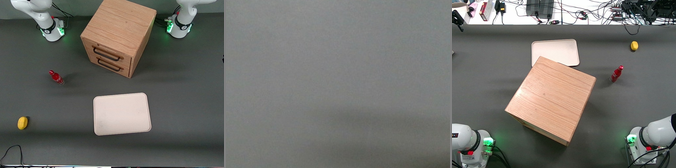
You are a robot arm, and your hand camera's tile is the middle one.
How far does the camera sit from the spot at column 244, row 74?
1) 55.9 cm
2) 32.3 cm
1
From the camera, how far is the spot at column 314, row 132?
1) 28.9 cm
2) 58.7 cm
2
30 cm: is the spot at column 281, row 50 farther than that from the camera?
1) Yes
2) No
1
